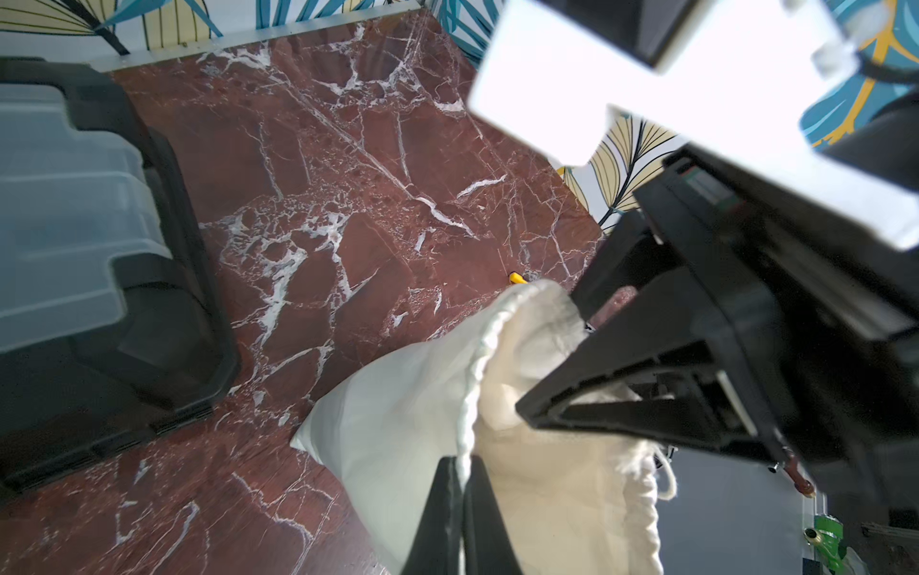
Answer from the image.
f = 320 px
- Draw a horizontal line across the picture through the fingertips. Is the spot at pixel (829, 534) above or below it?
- below
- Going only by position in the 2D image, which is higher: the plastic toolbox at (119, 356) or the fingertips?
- the plastic toolbox at (119, 356)
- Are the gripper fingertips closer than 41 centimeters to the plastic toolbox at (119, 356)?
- yep
